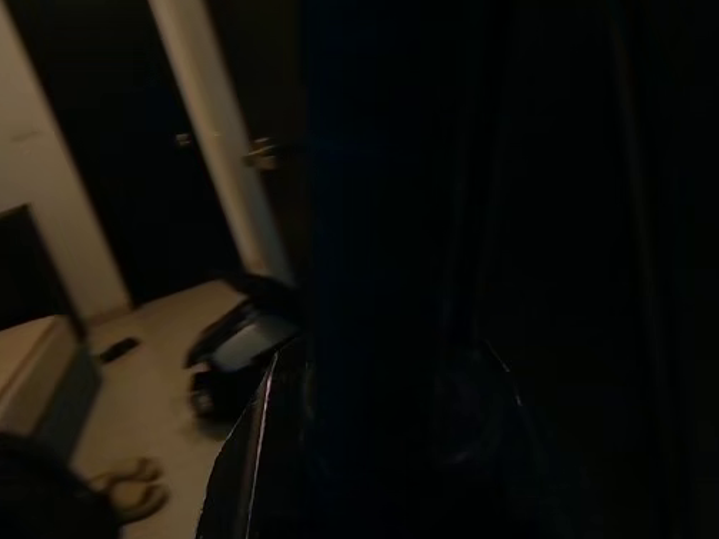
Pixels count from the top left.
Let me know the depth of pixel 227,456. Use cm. It's roughly 7.4 centimetres from the lens.
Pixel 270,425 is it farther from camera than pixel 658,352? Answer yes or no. No.
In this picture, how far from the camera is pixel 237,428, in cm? That's 7.7 centimetres.
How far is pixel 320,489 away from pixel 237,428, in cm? Around 1.6 centimetres.
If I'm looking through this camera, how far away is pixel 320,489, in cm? It's about 6.6 centimetres away.
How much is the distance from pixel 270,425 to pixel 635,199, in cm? Straight line: 55.1 centimetres.
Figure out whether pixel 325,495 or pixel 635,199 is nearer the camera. Pixel 325,495 is nearer.
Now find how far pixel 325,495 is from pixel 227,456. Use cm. About 1.5 centimetres.
